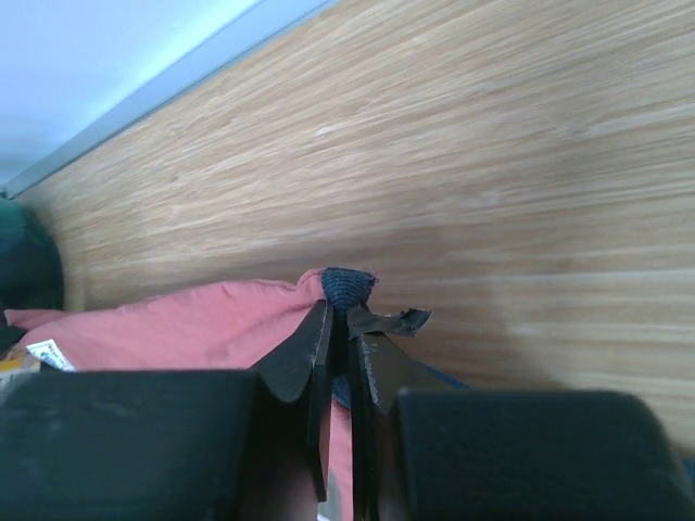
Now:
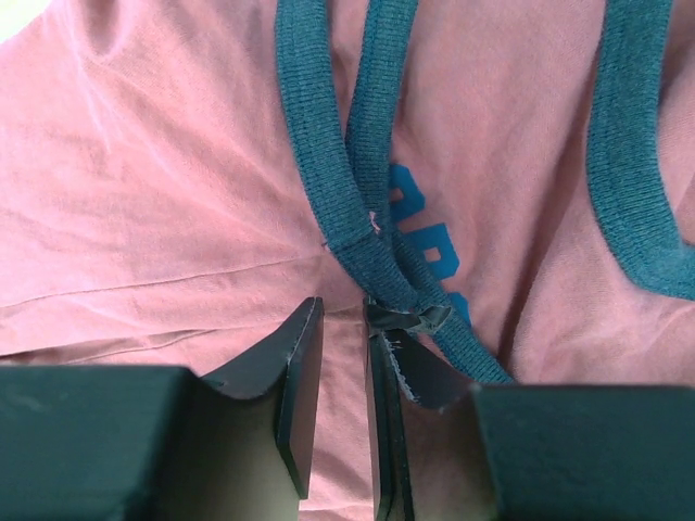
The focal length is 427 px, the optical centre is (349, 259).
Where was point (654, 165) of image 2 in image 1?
out of view
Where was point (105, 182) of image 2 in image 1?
out of view
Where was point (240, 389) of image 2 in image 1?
on the gripper
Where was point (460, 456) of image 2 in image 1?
on the gripper
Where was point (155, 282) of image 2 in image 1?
out of view
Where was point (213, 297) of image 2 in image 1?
out of view
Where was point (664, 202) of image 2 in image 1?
out of view
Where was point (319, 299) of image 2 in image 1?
moved
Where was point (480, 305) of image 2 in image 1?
out of view
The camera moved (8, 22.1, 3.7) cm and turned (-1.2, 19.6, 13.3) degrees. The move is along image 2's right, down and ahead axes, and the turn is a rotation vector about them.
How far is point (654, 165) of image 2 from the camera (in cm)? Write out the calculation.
In image 1: out of view, so can't triangulate
Depth by eye ≈ 12.0 cm
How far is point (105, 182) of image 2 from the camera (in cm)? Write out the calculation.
In image 1: out of view, so can't triangulate
Depth by eye ≈ 15.6 cm
